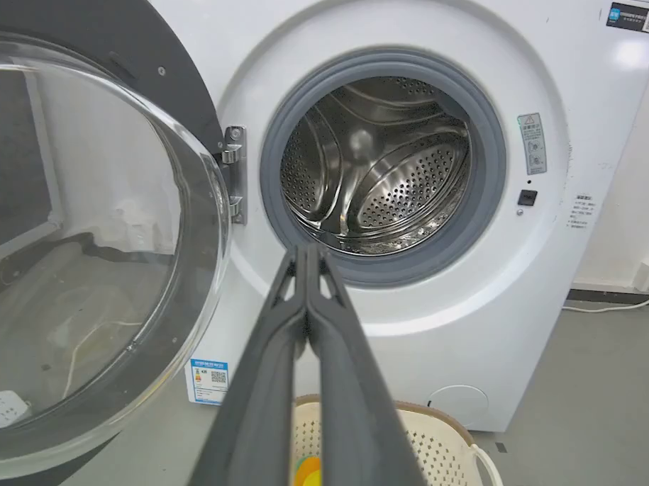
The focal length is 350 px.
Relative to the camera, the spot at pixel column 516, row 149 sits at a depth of 455mm.
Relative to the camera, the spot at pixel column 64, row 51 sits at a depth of 230mm.
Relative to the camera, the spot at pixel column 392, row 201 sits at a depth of 813mm.
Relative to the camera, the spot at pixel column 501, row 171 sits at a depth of 467mm.
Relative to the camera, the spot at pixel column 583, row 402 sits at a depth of 770mm.
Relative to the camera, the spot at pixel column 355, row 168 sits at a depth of 826mm.
